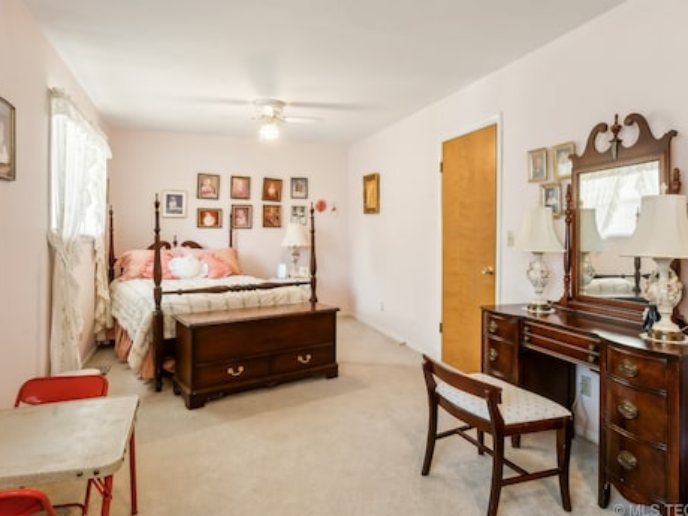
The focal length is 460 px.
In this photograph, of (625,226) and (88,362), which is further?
(88,362)

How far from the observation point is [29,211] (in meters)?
2.65

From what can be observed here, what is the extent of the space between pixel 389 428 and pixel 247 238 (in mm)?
3756

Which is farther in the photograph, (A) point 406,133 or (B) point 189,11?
(A) point 406,133

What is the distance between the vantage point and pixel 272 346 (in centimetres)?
362

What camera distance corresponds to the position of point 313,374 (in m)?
3.82

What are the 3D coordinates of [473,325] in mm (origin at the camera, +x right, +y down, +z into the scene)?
(1099, 569, 3859)

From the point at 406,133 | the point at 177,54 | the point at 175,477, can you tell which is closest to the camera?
the point at 175,477

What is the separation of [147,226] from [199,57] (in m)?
2.91

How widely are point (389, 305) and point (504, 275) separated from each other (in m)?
2.10

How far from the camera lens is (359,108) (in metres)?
4.52

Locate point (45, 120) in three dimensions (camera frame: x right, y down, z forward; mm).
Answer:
(-1865, -863, 2977)

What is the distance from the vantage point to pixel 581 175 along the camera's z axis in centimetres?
267

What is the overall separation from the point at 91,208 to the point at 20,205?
4.94 ft

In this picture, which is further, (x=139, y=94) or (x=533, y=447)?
(x=139, y=94)

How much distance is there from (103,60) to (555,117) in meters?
3.15

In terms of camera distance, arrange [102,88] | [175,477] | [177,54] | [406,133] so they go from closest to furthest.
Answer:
[175,477], [177,54], [102,88], [406,133]

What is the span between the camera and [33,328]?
8.84 ft

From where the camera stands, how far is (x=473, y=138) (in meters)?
3.76

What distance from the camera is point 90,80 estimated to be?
12.5ft

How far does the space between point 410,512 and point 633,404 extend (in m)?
1.06

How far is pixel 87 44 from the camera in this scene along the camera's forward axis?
10.1 feet

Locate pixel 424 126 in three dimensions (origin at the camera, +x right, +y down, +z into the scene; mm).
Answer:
(800, -1305, 4545)
